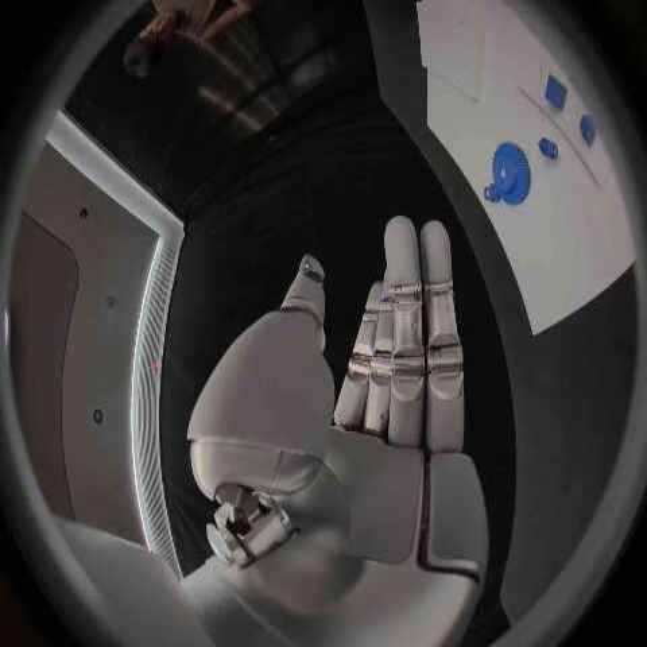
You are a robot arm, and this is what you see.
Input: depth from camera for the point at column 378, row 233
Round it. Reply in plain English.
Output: The range from the camera to the point at column 378, row 233 is 30 in.
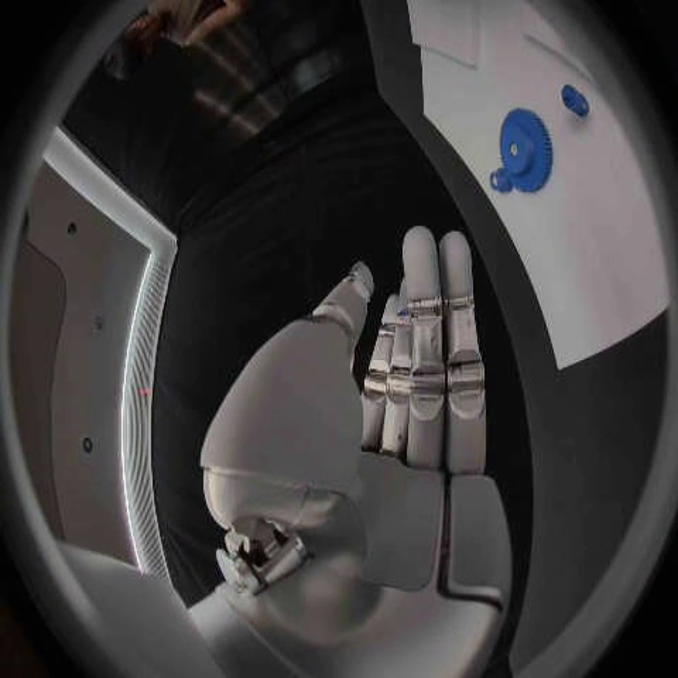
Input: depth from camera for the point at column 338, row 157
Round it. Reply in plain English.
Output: The range from the camera to the point at column 338, row 157 is 37 in.
